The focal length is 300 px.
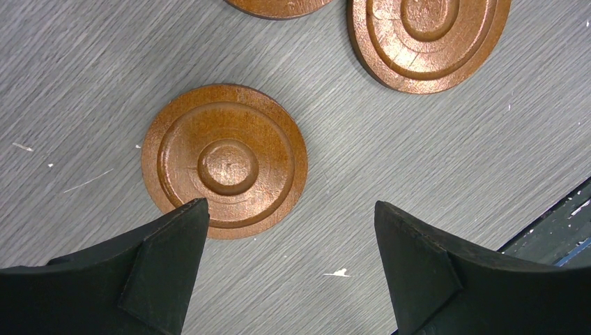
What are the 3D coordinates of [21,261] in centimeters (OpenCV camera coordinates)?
(-19.5, 6.5, 21.2)

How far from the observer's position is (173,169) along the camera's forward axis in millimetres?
200

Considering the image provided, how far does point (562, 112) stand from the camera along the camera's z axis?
24.6cm

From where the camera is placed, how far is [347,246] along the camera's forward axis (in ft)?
0.838

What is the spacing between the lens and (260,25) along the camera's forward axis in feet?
0.615

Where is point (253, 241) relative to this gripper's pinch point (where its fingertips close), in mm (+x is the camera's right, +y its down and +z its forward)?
(-31, 39, 89)

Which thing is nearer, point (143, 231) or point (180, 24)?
point (143, 231)

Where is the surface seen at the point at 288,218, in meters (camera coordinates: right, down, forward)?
(-0.006, 0.039, 0.237)

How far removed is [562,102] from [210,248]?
30.6 cm

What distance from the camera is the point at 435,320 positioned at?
3.36 inches

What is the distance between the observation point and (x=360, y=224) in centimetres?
25.0

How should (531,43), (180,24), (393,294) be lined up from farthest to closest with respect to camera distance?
(531,43) → (180,24) → (393,294)

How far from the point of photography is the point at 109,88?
0.185 m

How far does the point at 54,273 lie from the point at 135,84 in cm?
16.0

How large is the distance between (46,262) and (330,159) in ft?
0.720

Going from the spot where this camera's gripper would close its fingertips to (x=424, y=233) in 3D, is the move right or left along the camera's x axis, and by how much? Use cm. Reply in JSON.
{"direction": "right", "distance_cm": 4.4}

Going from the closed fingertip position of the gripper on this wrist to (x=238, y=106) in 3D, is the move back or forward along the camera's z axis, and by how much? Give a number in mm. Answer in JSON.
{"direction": "forward", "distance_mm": 42}

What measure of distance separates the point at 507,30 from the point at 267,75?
0.177 metres

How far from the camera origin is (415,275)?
0.099m

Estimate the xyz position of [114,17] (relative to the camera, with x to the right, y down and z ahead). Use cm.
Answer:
(-10.5, -8.8, 17.3)

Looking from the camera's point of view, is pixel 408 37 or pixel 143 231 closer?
pixel 143 231

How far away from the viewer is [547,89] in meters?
0.237

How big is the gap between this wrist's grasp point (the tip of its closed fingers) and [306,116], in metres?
0.084

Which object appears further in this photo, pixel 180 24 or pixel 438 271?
pixel 180 24

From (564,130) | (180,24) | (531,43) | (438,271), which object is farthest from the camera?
(564,130)

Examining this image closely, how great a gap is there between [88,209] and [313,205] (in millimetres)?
161

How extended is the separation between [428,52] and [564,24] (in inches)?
4.50
